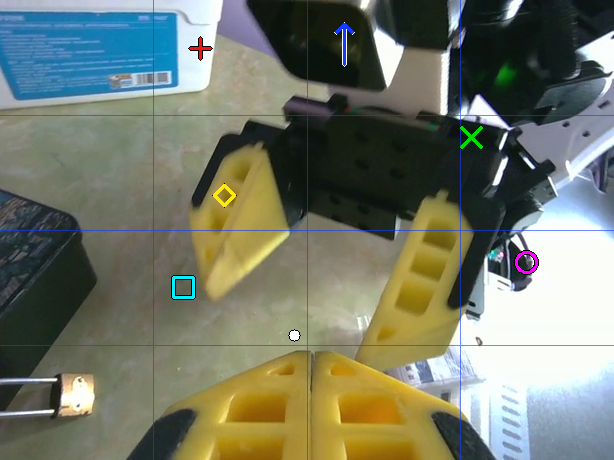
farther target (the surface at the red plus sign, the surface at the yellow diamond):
The surface at the red plus sign.
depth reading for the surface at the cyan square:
14 in.
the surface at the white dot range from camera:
14 in.
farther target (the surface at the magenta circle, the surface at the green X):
The surface at the magenta circle.
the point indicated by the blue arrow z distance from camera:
4 in.
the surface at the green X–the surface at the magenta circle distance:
16 in.
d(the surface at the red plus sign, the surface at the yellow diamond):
15 in.
